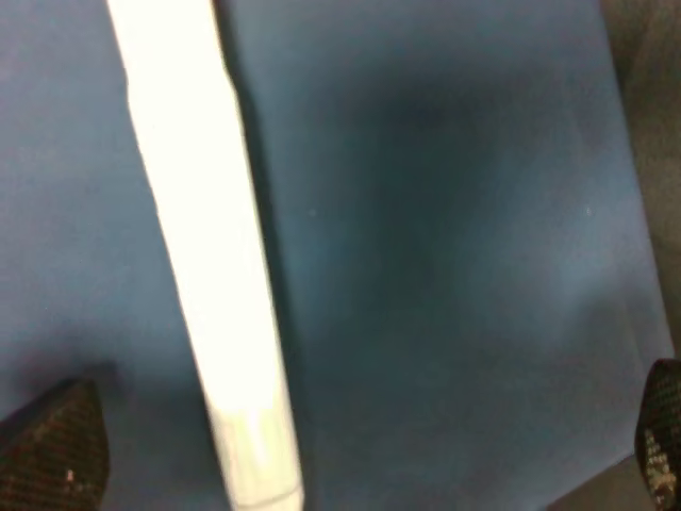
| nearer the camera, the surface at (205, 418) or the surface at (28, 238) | surface at (28, 238) |
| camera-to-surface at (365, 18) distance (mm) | 119 |
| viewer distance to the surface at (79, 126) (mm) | 105 |
